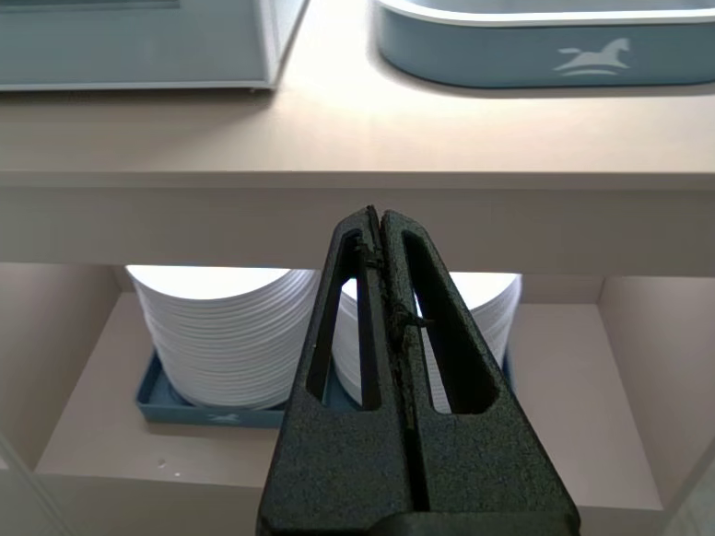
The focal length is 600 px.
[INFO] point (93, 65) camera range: 478 millimeters.
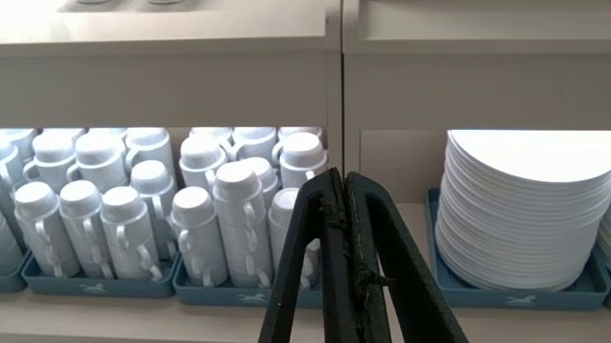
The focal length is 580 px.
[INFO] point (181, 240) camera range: 866 millimeters.
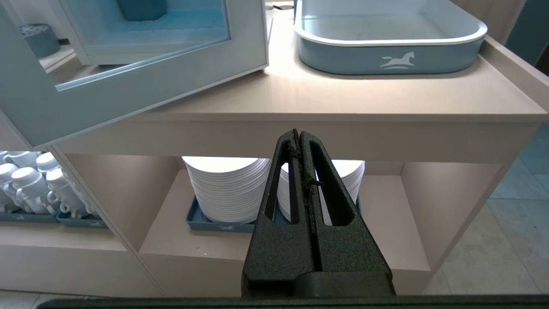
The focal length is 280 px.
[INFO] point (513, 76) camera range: 455 millimeters.
